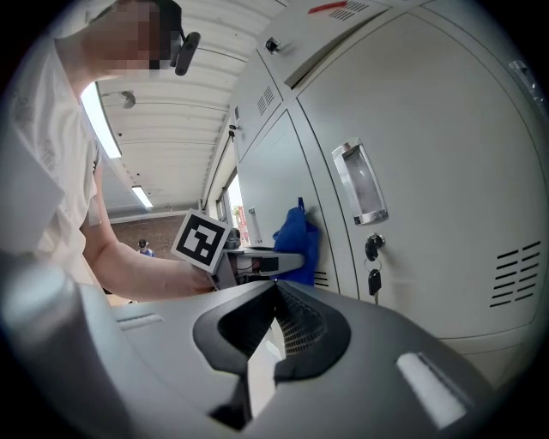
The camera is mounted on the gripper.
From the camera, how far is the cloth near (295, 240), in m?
Roughly 0.196 m.
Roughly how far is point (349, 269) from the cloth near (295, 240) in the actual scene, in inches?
Roughly 3.5 in.
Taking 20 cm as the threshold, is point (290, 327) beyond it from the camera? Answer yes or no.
No.
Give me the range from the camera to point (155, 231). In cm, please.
Roughly 346.0 cm.
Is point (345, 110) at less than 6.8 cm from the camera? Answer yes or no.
No.
